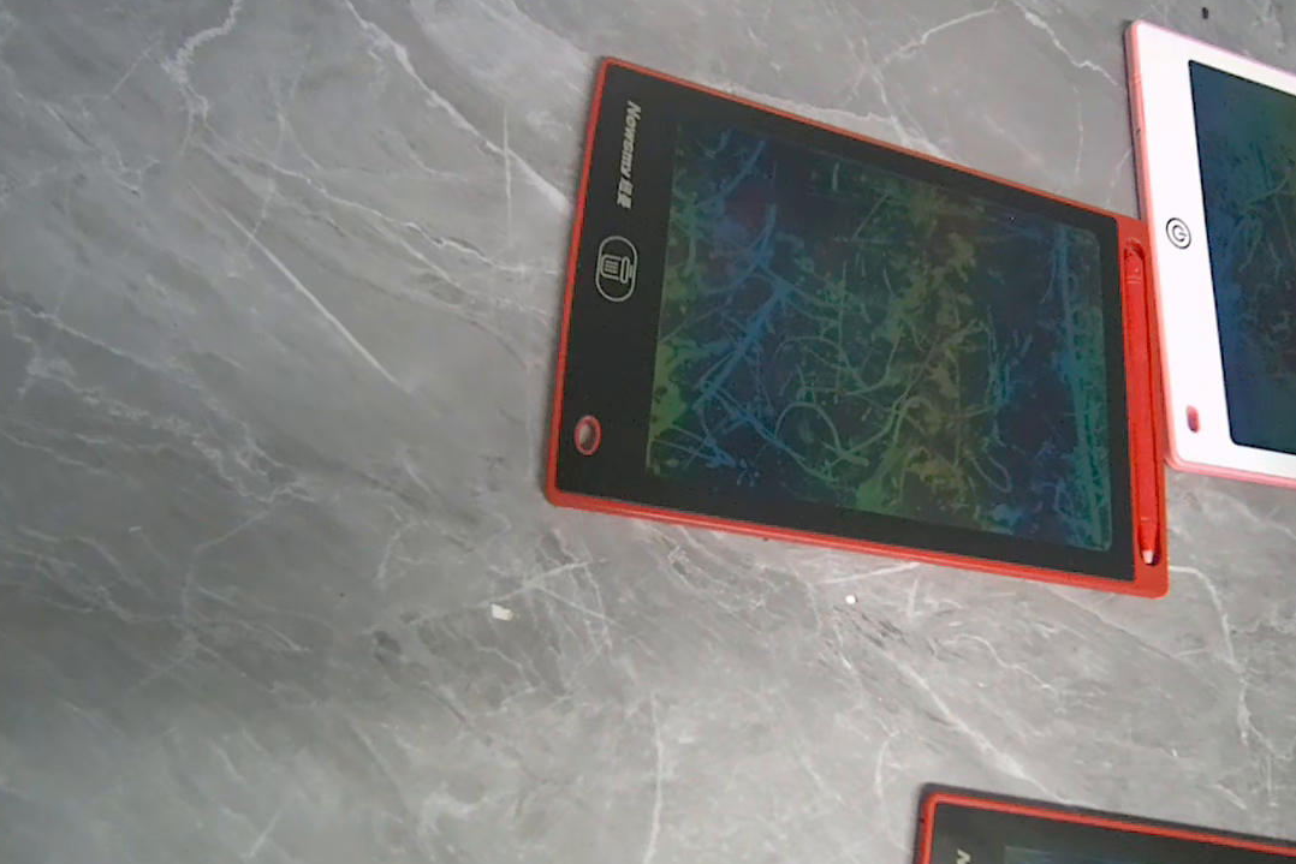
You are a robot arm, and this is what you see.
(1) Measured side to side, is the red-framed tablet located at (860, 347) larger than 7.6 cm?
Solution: yes
